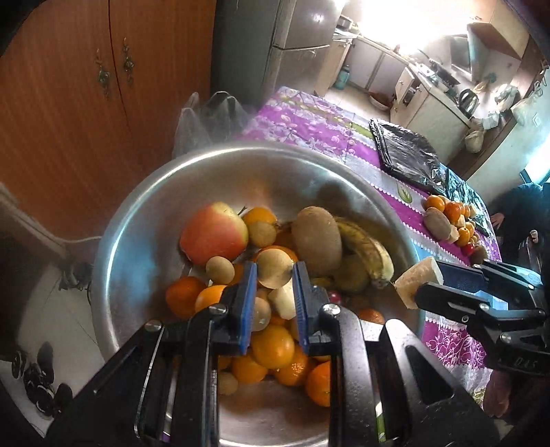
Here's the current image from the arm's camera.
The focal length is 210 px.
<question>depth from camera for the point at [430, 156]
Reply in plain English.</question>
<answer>Relative to the camera, the point at [430, 156] sits at a depth of 42.6 centimetres.</answer>
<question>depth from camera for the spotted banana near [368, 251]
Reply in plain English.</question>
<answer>Relative to the camera, the spotted banana near [368, 251] sits at a depth of 18.2 centimetres.</answer>
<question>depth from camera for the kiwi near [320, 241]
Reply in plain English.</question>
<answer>Relative to the camera, the kiwi near [320, 241] sits at a depth of 18.2 centimetres.</answer>
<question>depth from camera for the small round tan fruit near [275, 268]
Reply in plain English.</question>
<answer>Relative to the camera, the small round tan fruit near [275, 268] sits at a depth of 12.2 centimetres.</answer>
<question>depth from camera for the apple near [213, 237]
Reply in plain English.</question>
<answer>Relative to the camera, the apple near [213, 237] sits at a depth of 17.5 centimetres.</answer>
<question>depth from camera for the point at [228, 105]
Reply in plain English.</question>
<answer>Relative to the camera, the point at [228, 105] sits at a depth of 67.0 centimetres.</answer>
